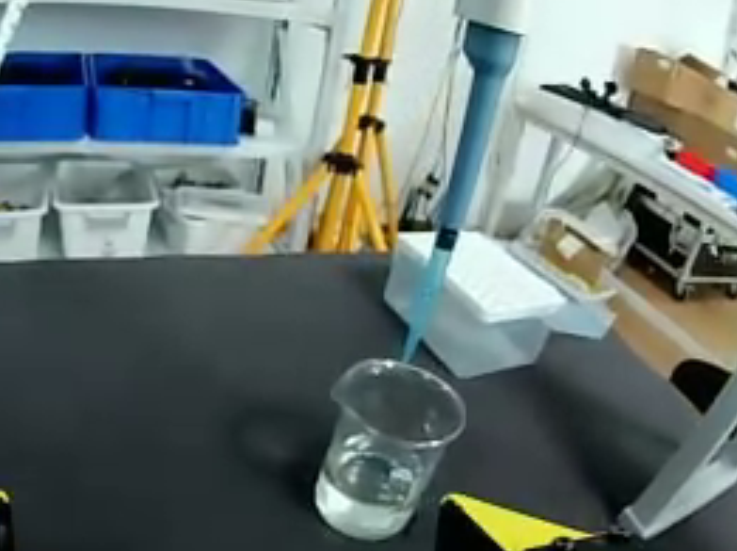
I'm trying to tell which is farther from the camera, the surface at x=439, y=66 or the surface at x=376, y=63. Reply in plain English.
Depth comparison of the surface at x=439, y=66 and the surface at x=376, y=63: the farther is the surface at x=439, y=66.
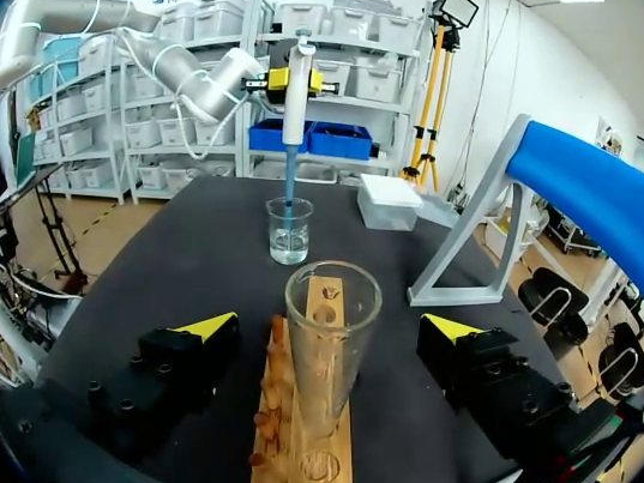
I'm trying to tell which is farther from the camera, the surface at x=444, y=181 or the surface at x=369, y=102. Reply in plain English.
Depth comparison of the surface at x=444, y=181 and the surface at x=369, y=102: the farther is the surface at x=444, y=181.
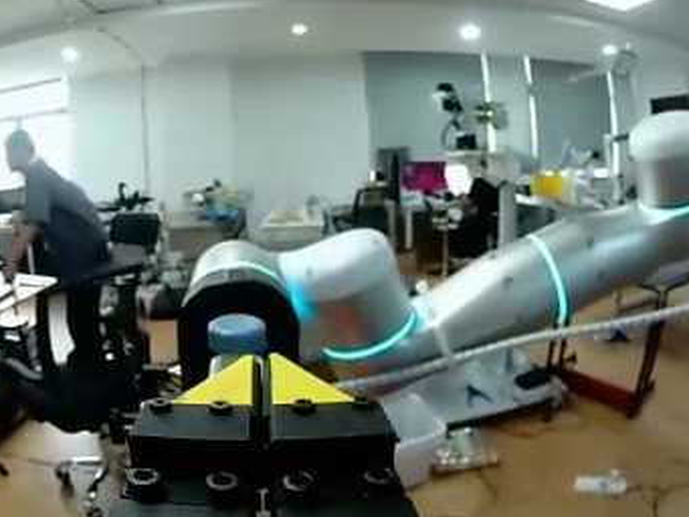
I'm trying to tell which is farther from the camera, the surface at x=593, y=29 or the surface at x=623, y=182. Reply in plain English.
Depth comparison of the surface at x=593, y=29 and the surface at x=623, y=182: the farther is the surface at x=623, y=182.
